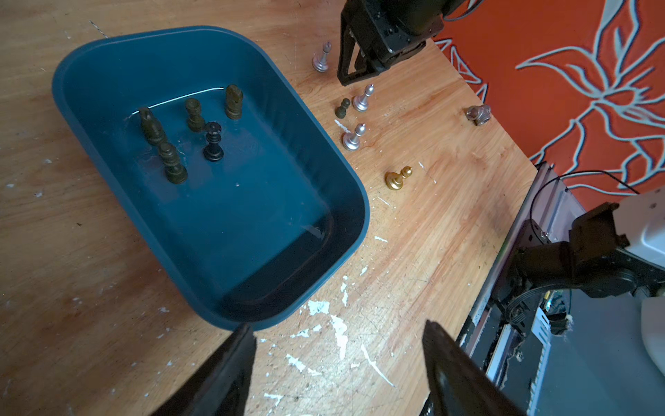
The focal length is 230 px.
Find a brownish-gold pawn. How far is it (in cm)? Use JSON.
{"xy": [393, 178], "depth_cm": 31.7}
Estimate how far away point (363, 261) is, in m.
0.271
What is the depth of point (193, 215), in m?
0.216
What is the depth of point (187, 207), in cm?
21.6
